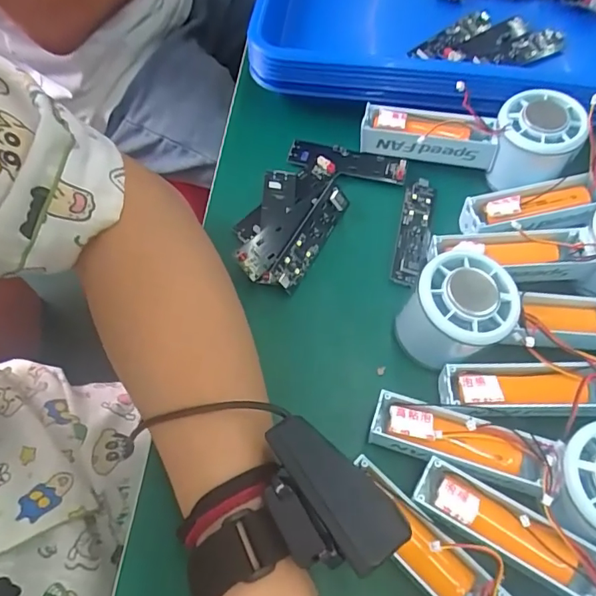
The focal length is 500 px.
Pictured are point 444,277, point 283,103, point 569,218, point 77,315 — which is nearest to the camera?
point 444,277

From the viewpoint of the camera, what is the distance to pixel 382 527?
208 millimetres

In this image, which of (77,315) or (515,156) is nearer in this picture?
(515,156)

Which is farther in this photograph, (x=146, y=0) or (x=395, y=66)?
(x=146, y=0)

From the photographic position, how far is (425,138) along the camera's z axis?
0.35 m

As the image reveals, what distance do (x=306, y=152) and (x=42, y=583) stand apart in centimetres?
39.0

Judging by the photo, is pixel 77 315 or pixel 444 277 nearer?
pixel 444 277

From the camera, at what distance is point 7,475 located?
414 mm

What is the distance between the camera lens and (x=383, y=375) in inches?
12.35

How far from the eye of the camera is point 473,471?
0.26m

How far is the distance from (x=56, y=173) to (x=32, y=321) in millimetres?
1046

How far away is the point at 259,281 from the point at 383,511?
170mm

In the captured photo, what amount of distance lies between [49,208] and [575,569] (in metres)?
0.31

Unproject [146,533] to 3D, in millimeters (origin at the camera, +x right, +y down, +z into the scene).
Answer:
(-88, 137, 290)

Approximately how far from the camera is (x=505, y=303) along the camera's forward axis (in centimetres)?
27.8

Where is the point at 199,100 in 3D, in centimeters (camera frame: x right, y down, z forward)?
(-12.3, -24.7, 62.6)

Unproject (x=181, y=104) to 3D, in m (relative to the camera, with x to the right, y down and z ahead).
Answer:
(-0.147, -0.244, 0.632)

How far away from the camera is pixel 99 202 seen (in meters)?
0.26

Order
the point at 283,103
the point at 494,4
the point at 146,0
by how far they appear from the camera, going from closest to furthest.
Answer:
the point at 283,103
the point at 494,4
the point at 146,0

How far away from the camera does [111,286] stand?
27.3 cm

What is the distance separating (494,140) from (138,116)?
1.536 feet

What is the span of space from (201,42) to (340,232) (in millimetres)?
458

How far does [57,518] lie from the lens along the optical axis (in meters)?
0.39
